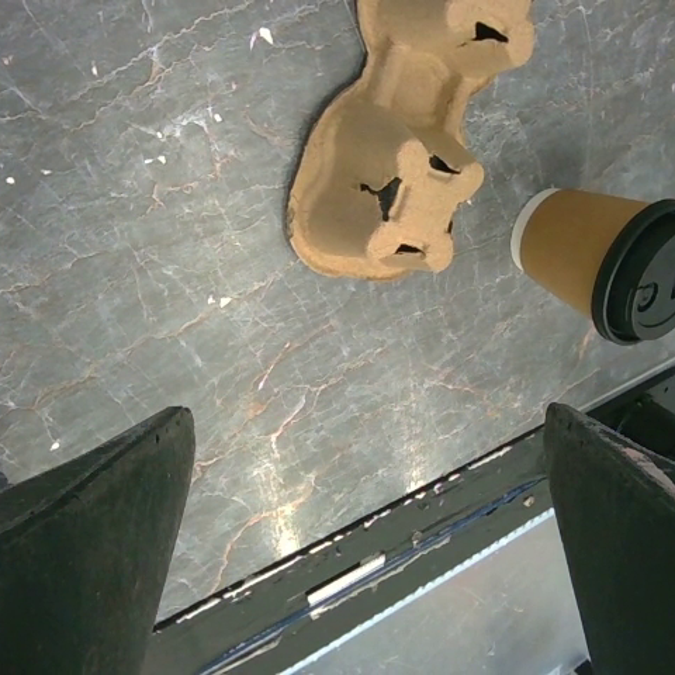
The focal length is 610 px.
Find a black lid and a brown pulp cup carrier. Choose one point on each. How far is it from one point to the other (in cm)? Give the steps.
Black lid: at (656, 280), depth: about 33.8 cm
Brown pulp cup carrier: at (391, 172), depth: about 28.7 cm
Difference across the image: about 15.6 cm
Depth difference = 33.8 - 28.7 = 5.1 cm
Distance = sqrt(difference across the image^2 + depth difference^2) = sqrt(15.6^2 + 5.1^2) = 16.4 cm
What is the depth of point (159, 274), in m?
0.293
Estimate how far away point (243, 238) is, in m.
0.308
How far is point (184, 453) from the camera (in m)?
0.141
